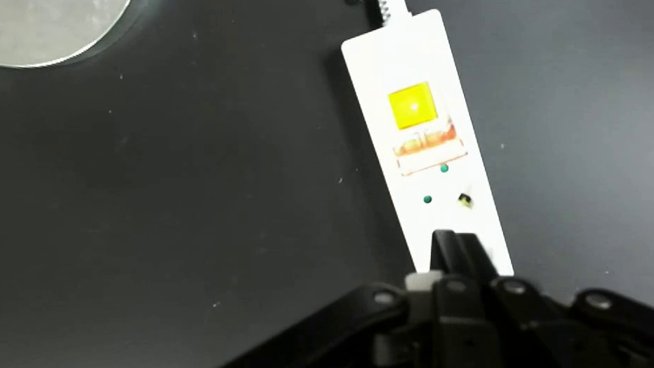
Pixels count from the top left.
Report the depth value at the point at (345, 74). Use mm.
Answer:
286 millimeters.
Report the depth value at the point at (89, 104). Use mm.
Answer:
301 millimeters.
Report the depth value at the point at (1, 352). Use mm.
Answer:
345 millimeters.
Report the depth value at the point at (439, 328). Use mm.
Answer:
100 millimeters.
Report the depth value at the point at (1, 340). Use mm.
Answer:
343 millimeters.
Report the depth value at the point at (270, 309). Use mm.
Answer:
323 millimeters.
